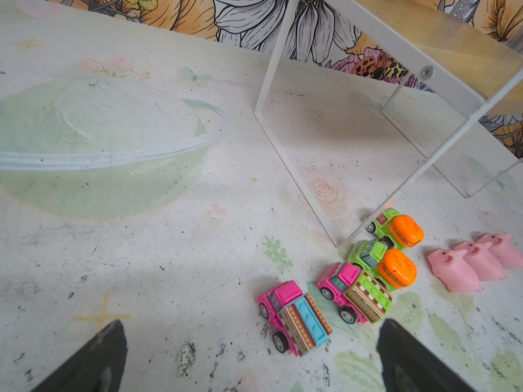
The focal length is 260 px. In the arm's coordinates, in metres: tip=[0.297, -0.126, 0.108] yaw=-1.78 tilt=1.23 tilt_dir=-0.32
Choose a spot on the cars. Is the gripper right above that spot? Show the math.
Cars: pixel (357, 294)
Going straight down, the gripper lands at: (207, 383)
Gap right in the picture ~ 0.104 m
Gap up in the picture ~ 0.052 m
Picture right, in the arm's axes = (cos(yaw), sin(yaw)) = (cos(-1.78), sin(-1.78)) = (-0.208, -0.978)
Picture up, in the arm's axes = (-sin(yaw), cos(yaw)) = (0.978, -0.208)
Move = gap right * picture right + gap up * picture up = 0.104 * (-0.208, -0.978) + 0.052 * (0.978, -0.208) = (0.029, -0.113) m
New position = tip + move = (0.297, -0.126) + (0.029, -0.113) = (0.326, -0.239) m
Length of the move = sqrt(0.029**2 + (-0.113)**2) = 0.117 m
Lined up (within 0.02 m)? 0.117 >= 0.02, so no
